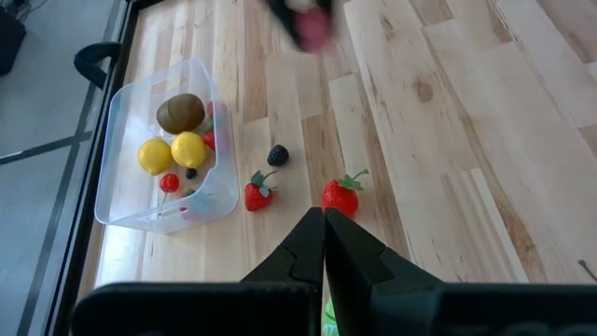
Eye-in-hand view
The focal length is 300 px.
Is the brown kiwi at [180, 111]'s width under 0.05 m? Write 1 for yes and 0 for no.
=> 0
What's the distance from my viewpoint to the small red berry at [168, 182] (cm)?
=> 38.5 cm
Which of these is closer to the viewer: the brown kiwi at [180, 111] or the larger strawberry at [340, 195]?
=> the larger strawberry
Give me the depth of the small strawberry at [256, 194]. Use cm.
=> 33.2 cm
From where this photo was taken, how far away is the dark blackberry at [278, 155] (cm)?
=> 35.2 cm
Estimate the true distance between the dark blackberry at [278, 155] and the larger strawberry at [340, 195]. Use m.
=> 0.097 m
